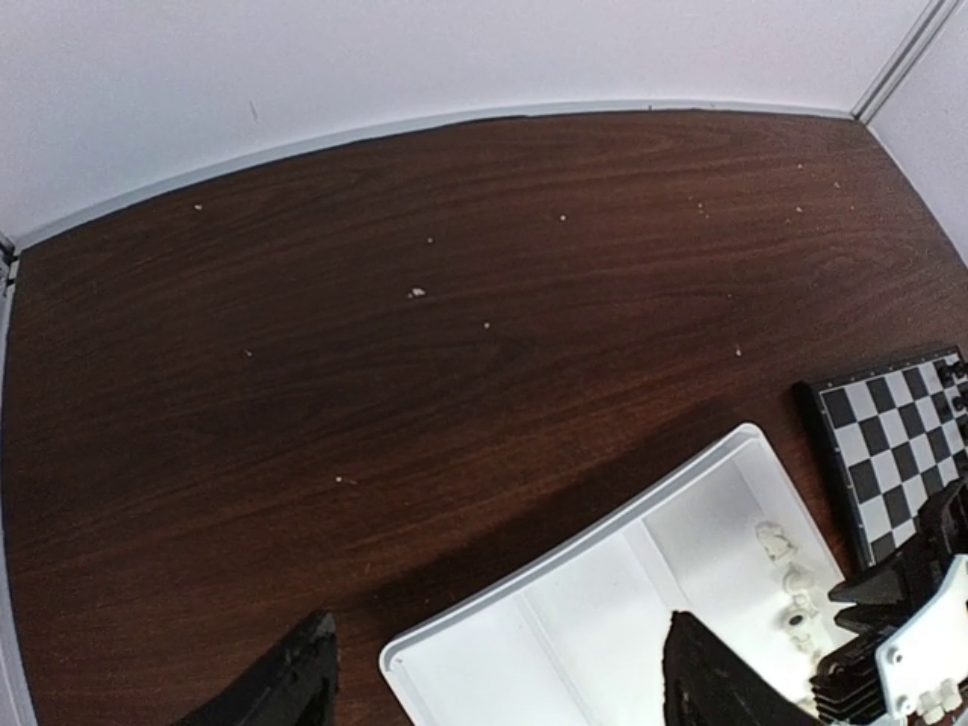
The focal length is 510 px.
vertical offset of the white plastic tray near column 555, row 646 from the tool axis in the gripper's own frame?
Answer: The TCP, moving up or down in the gripper's own frame to center on the white plastic tray near column 555, row 646, needs to go 6.7in down.
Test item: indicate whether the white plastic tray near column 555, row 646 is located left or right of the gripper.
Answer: The side of the gripper that the white plastic tray near column 555, row 646 is on is the right.
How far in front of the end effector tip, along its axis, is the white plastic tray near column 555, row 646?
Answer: The forward distance from the fingertips along the approach axis to the white plastic tray near column 555, row 646 is 4.7in.
